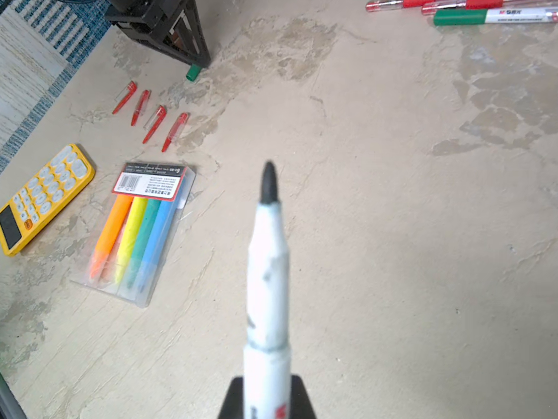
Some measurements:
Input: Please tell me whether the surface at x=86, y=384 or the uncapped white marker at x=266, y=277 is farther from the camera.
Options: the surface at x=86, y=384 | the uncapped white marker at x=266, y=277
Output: the surface at x=86, y=384
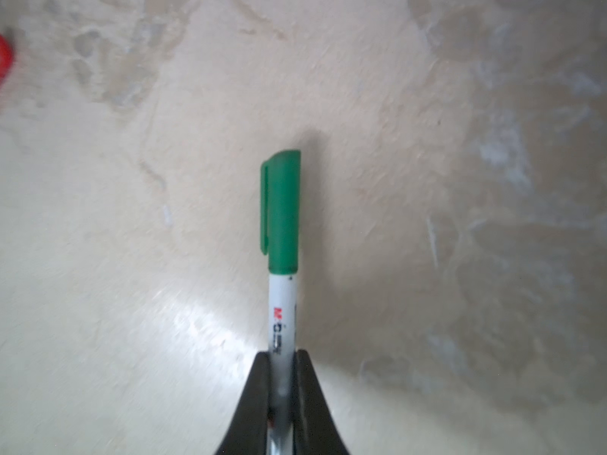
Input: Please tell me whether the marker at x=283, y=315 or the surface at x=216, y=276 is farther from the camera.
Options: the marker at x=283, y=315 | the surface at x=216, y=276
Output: the surface at x=216, y=276
